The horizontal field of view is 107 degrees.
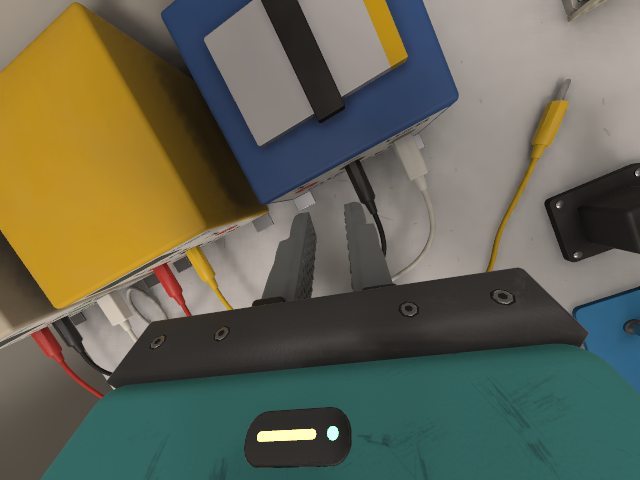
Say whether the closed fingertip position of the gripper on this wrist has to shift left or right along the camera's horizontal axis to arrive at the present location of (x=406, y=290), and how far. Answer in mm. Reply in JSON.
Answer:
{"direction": "right", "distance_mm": 16}

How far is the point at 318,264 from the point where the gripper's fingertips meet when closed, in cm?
8.1

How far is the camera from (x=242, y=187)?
0.608 ft

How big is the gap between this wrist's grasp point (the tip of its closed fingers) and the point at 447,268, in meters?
0.127

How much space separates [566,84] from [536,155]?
0.048 metres

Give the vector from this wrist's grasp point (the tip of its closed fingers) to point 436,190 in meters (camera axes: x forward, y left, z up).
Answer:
(0.045, -0.091, 0.029)

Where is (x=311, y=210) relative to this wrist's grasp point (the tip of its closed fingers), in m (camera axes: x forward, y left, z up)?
(0.062, 0.014, 0.015)

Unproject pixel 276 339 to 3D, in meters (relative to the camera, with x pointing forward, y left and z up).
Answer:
(0.059, 0.011, -0.025)

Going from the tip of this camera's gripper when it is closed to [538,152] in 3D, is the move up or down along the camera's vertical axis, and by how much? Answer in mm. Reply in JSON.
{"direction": "up", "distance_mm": 53}

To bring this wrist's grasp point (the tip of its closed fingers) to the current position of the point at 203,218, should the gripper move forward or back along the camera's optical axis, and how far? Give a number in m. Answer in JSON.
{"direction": "back", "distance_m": 0.027}

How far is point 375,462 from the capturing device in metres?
0.036

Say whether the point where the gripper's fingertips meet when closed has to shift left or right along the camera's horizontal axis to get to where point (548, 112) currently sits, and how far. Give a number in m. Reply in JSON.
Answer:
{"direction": "right", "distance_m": 0.157}

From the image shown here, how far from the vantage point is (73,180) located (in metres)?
0.128

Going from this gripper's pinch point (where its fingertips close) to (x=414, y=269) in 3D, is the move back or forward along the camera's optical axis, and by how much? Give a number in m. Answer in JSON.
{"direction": "forward", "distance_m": 0.061}

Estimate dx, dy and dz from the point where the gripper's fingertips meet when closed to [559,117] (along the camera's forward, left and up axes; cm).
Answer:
(1.4, -16.2, 7.4)

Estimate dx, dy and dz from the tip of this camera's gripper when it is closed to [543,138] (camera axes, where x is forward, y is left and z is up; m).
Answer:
(0.018, -0.155, 0.061)

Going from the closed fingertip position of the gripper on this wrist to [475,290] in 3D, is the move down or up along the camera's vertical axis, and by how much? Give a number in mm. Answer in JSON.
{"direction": "down", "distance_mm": 24}

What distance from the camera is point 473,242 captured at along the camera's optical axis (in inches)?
7.92
